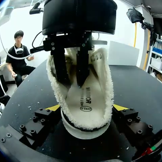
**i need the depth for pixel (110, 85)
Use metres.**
I'd say 0.093 m.

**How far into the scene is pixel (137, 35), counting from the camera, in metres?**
I'd estimate 1.109 m.

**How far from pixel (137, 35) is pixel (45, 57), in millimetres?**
The distance is about 2358 mm.

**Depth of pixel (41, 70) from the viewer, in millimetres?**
Looks like 302 mm.

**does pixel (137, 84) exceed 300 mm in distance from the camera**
No

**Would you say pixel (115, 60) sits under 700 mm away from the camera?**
Yes

